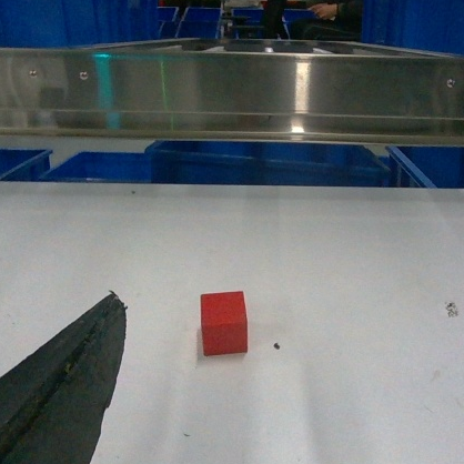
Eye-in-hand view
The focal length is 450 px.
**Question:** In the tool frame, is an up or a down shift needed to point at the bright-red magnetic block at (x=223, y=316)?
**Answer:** Down

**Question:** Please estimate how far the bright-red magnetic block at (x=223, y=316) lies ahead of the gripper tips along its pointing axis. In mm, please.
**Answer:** Approximately 179 millimeters

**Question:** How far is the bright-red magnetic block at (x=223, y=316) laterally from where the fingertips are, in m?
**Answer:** Left: 0.048 meters

